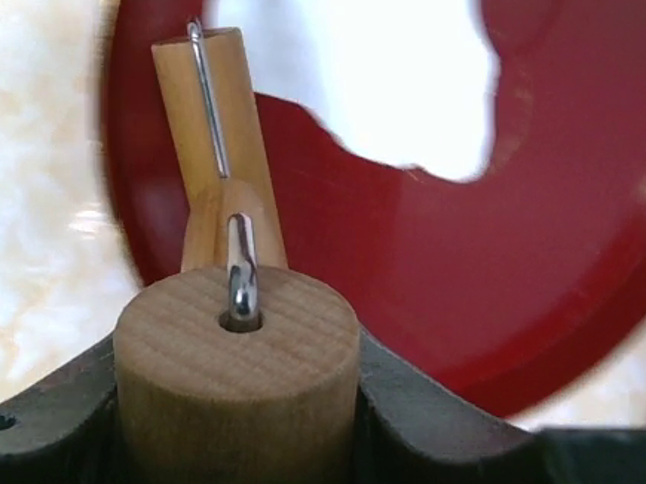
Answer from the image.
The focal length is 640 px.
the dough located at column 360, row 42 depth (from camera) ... 9.7 in
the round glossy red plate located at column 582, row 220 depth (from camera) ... 12.8 in
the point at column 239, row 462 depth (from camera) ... 2.9 in
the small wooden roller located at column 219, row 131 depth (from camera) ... 6.9 in
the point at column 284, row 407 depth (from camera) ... 3.0 in
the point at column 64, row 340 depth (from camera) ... 9.8 in
